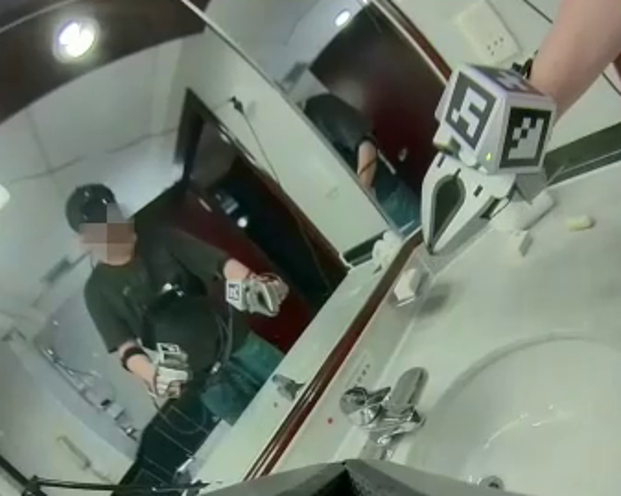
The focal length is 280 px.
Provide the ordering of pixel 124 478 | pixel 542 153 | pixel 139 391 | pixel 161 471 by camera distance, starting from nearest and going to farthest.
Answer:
pixel 542 153, pixel 124 478, pixel 161 471, pixel 139 391

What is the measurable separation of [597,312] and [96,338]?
256.6 cm

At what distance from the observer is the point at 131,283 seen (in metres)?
0.946

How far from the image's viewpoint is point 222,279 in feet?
3.520

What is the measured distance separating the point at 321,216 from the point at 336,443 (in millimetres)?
988

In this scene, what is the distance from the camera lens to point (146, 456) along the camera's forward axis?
1.373 meters

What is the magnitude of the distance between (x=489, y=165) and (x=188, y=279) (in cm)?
106.2

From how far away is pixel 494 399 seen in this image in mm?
356

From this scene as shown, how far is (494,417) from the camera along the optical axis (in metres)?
0.349

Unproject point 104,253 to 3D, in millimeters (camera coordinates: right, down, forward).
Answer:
(-743, -15, 915)

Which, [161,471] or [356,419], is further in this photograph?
[161,471]

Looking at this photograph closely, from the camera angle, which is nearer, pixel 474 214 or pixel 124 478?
pixel 474 214

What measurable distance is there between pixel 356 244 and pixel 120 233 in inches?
36.96

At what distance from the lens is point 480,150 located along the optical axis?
21.0cm

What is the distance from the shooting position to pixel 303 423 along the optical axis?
1.335ft

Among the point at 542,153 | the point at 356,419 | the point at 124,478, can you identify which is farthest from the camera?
the point at 124,478

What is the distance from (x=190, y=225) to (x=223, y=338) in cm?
99.8

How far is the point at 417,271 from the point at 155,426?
229.0cm

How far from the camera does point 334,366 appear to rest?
0.475 m

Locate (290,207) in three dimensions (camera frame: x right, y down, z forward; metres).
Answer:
(-0.097, -0.195, 1.370)

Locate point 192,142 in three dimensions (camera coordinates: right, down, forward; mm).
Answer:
(-660, -609, 1562)

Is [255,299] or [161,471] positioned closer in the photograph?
[255,299]

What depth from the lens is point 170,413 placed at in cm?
184.4
